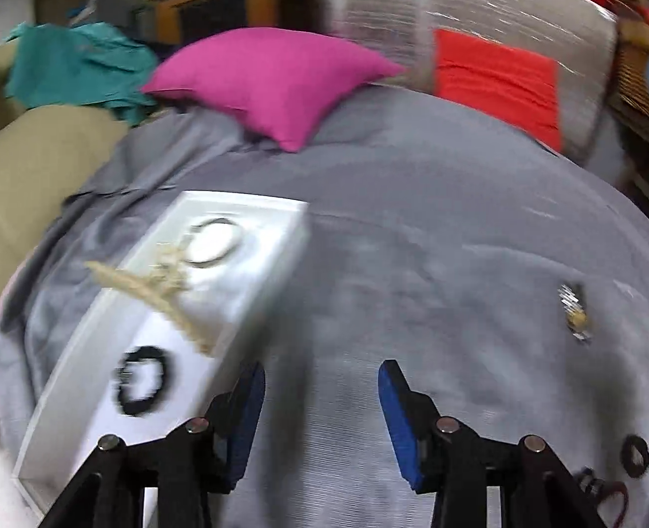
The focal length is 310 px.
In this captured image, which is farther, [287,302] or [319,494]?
[287,302]

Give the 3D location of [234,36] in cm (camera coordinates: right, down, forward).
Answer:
(-16.4, -43.6, 43.8)

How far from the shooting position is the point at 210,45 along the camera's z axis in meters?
0.426

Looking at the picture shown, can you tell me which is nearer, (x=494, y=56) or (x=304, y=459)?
(x=304, y=459)

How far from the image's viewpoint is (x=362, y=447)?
0.166m

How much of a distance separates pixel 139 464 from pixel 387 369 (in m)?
0.089

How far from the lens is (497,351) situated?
0.212 metres

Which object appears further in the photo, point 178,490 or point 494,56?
point 494,56

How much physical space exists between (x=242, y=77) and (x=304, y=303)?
0.378 meters

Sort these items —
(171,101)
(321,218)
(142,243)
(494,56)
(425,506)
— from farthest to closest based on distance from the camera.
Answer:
(494,56), (171,101), (321,218), (142,243), (425,506)

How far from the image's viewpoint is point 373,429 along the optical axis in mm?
174

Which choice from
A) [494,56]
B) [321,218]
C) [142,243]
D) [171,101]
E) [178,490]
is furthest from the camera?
[494,56]

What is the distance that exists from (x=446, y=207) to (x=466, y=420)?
0.266m

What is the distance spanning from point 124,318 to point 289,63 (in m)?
0.425

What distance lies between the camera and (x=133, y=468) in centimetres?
5.5

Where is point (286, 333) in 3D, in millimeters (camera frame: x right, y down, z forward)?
(-28, 51, 220)

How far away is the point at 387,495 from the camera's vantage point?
0.144 metres

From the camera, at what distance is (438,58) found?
70.2 cm

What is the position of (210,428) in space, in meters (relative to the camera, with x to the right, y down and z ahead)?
(-0.032, 0.045, 0.071)

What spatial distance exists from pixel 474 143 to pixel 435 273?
414 millimetres

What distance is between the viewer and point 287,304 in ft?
0.787

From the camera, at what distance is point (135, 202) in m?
0.394

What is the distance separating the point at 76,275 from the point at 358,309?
32.7cm
